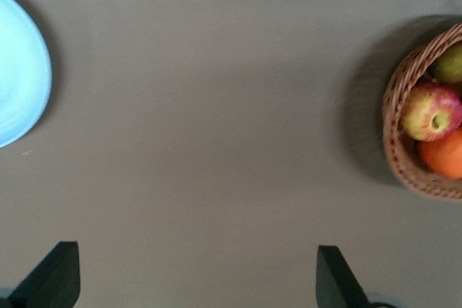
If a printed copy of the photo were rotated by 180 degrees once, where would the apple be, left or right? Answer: left
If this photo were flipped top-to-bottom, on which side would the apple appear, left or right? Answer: right
